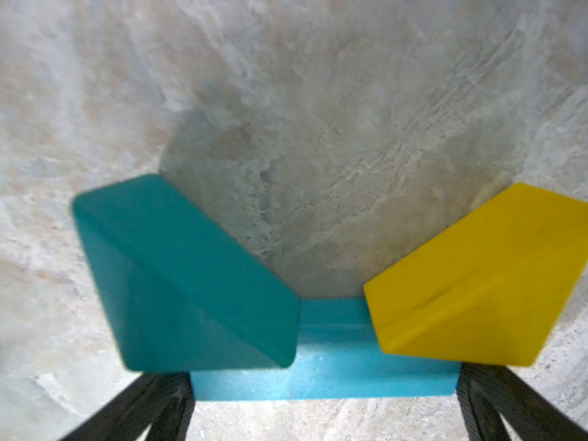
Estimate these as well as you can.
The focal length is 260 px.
(1) Is it wrong to say that the blue block located at (340,367) sits left of the teal cuboid located at (200,310) from the camera's point of view?
a. no
b. yes
Solution: b
(2) To keep the teal cuboid located at (200,310) from colliding with the blue block located at (340,367), which sideways direction in the image should it not be moved, left or right?
a. left
b. right
Solution: b
